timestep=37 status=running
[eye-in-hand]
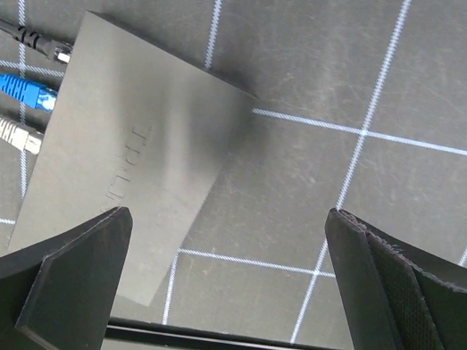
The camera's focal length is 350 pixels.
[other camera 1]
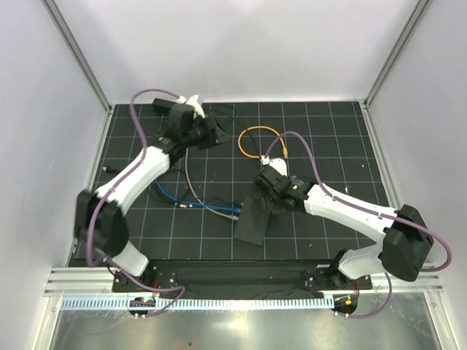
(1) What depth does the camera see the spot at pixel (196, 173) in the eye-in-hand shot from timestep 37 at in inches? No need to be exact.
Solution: 8
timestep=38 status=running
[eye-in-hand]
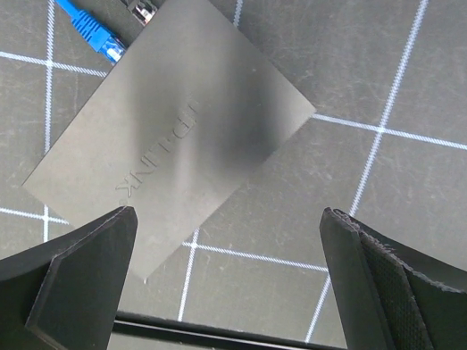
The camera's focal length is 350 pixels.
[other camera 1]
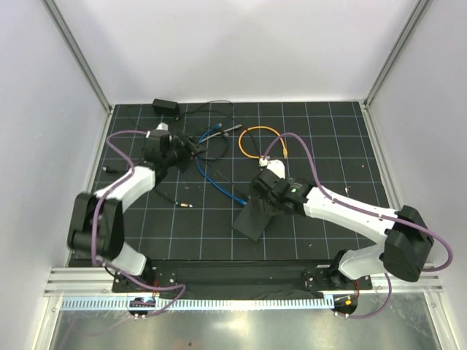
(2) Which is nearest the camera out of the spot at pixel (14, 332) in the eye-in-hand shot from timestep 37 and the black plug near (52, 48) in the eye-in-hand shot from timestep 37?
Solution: spot at pixel (14, 332) in the eye-in-hand shot from timestep 37
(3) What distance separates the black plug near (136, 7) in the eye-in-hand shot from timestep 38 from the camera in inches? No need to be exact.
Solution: 7
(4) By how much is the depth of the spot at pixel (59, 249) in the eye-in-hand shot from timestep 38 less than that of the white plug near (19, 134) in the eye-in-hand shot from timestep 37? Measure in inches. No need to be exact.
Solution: 4
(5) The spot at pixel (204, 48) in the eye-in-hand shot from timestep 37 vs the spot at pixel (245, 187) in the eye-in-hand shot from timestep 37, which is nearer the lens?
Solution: spot at pixel (204, 48) in the eye-in-hand shot from timestep 37
